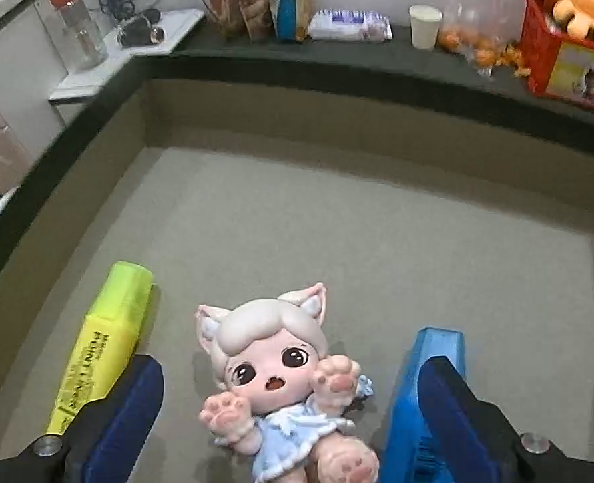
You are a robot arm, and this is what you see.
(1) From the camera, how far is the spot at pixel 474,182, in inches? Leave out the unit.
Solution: 7.8
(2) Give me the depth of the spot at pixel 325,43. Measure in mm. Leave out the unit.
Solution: 881
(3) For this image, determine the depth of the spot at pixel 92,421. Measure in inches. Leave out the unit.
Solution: 3.0
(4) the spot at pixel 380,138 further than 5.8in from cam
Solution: Yes
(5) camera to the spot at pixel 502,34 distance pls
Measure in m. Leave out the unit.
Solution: 0.817
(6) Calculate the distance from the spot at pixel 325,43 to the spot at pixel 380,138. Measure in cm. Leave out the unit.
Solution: 79.2
